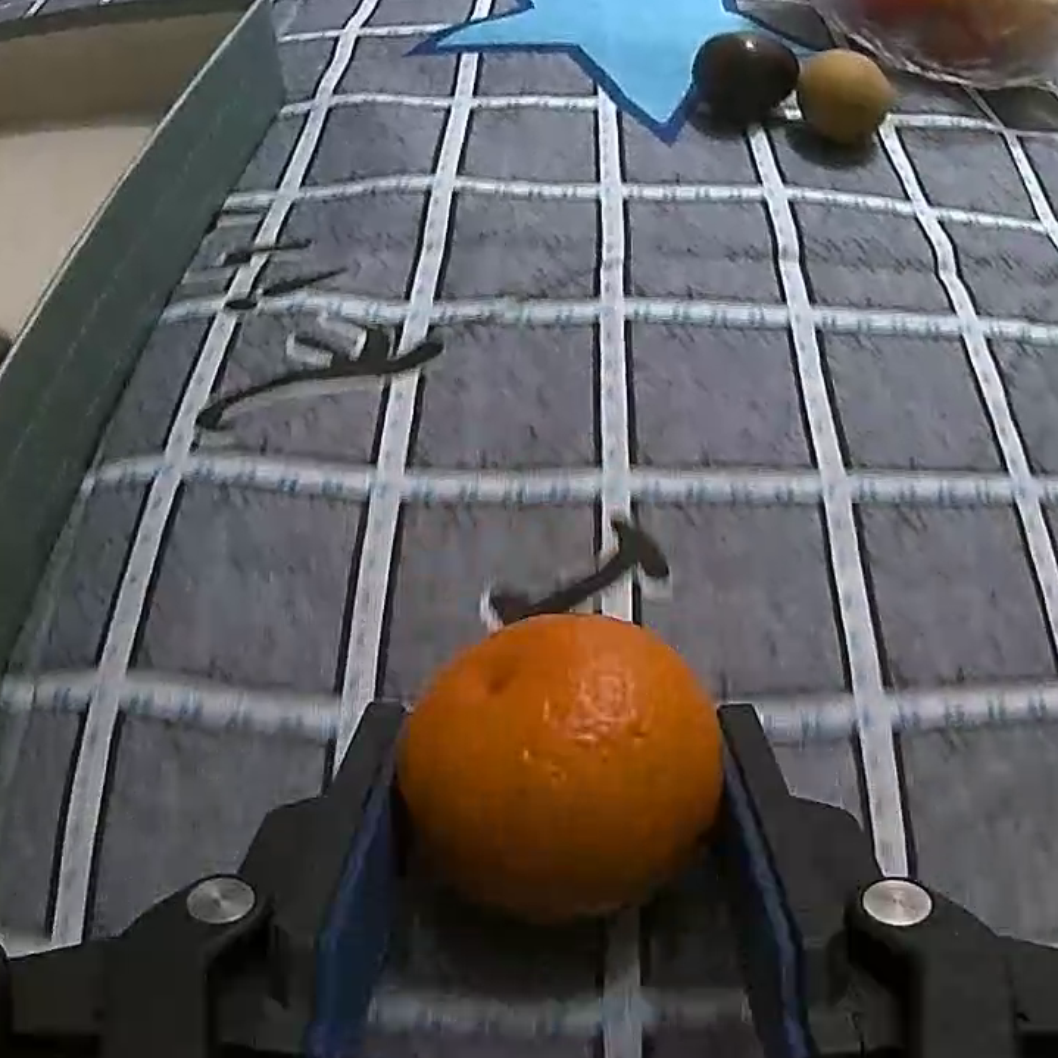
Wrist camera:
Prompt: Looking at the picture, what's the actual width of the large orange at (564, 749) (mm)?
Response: 36

